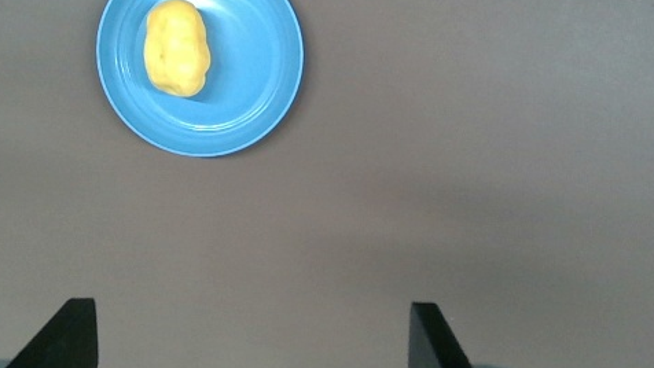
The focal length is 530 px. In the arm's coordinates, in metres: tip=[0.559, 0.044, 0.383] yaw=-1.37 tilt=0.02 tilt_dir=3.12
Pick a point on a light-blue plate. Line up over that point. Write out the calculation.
Light-blue plate: at (254, 35)
Where the gripper would land: (280, 126)
Offset right in the image ≈ -0.024 m
Offset up in the image ≈ 0.093 m
Image right, in the arm's axes = (cos(yaw), sin(yaw)) = (cos(-1.37), sin(-1.37)) = (0.199, -0.980)
Image up, in the arm's axes = (-sin(yaw), cos(yaw)) = (0.980, 0.199)
Move = offset right * image right + offset up * image up = -0.024 * (0.199, -0.980) + 0.093 * (0.980, 0.199) = (0.086, 0.042) m
Goal = tip + move = (0.559, 0.044) + (0.086, 0.042) = (0.645, 0.086) m
Distance to move = sqrt(0.086^2 + 0.042^2) = 0.096 m
Already lined up (within 0.02 m)? 0.096 >= 0.02, so no
